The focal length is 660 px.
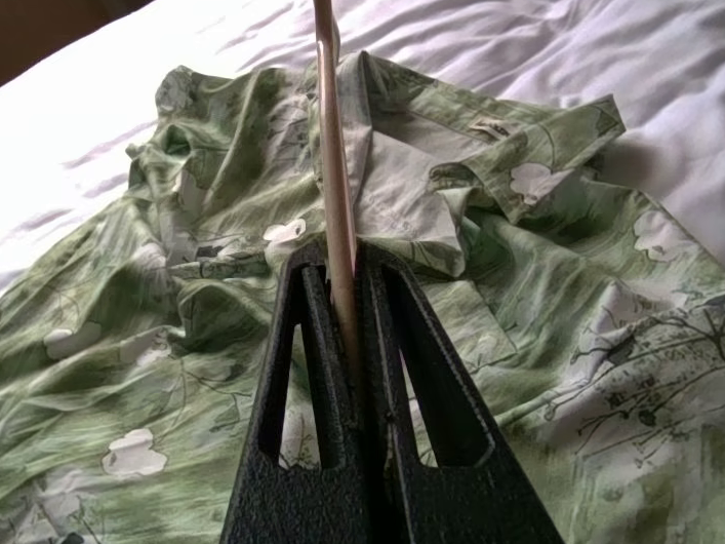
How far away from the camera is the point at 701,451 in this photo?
0.332m

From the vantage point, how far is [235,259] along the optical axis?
495 millimetres

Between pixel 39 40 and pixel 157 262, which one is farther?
pixel 39 40

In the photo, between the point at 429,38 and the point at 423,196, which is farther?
the point at 429,38

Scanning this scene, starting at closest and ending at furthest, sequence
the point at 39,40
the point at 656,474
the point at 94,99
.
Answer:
the point at 656,474 → the point at 94,99 → the point at 39,40

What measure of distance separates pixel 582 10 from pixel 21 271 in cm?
57.2

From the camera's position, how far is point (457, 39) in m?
0.642

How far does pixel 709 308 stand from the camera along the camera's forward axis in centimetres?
35.8

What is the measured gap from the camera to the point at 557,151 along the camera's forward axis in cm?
45.4

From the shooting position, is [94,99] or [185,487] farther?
[94,99]

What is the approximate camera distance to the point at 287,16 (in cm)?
78.2

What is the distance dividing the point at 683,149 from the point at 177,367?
15.03 inches

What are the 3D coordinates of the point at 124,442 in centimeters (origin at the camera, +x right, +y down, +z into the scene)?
(-16.0, 11.4, 41.7)

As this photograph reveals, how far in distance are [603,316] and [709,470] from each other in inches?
3.53

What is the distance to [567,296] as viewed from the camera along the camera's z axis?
0.390 m

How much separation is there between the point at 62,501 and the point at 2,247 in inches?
13.26

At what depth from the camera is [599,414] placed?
348mm

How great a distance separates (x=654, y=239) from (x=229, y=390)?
28.5cm

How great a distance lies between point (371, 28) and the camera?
27.79 inches

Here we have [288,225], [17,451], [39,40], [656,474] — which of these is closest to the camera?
[656,474]

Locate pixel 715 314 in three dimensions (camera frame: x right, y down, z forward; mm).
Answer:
(179, 22, 354)

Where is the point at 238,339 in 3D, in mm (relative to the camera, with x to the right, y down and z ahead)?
(-90, 47, 454)

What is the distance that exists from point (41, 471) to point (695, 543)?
0.372 metres
